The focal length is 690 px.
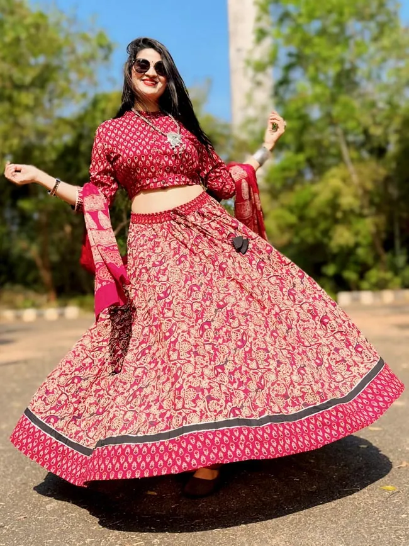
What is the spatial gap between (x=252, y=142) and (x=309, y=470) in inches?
698

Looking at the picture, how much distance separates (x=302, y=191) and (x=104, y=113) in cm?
567

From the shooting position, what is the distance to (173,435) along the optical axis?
2666 mm

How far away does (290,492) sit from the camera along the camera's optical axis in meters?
3.14

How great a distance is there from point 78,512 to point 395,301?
13998 millimetres

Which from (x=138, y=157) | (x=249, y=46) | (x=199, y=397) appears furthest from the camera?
(x=249, y=46)

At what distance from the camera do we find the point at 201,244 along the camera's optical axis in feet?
10.6

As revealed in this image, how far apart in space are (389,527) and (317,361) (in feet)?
2.37

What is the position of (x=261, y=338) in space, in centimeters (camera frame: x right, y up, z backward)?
(25, -28, -297)

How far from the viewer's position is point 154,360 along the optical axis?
2.96 m

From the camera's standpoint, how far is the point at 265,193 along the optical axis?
821 inches

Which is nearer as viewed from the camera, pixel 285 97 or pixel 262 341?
pixel 262 341

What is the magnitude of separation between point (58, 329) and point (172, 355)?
10562 millimetres

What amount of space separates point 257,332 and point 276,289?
325 mm

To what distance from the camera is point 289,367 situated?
115 inches

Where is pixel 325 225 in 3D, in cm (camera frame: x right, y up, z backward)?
(321, 125, -1833)

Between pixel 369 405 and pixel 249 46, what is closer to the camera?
pixel 369 405

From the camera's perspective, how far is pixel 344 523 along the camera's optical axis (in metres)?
2.73

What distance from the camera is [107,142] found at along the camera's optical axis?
3.30m

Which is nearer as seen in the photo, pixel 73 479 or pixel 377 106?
pixel 73 479

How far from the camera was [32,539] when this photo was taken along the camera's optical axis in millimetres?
2756

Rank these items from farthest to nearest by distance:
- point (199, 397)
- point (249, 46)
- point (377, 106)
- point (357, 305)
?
point (249, 46) > point (377, 106) > point (357, 305) > point (199, 397)

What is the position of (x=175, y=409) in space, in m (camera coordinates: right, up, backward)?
(-0.11, -0.54, -2.73)
